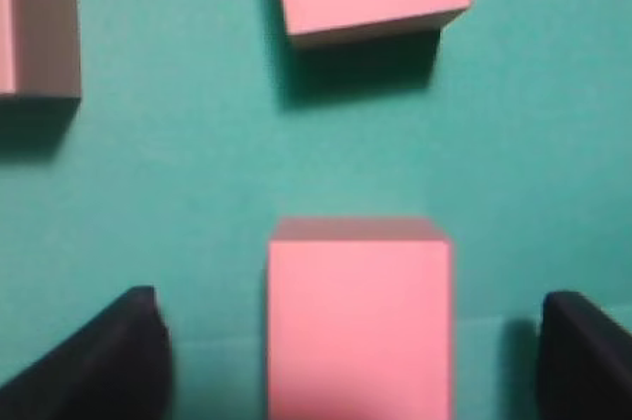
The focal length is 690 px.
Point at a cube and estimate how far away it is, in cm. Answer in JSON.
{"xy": [360, 286], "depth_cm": 11.2}
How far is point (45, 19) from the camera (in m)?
0.121
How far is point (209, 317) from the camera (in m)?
0.139
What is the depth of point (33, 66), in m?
0.115
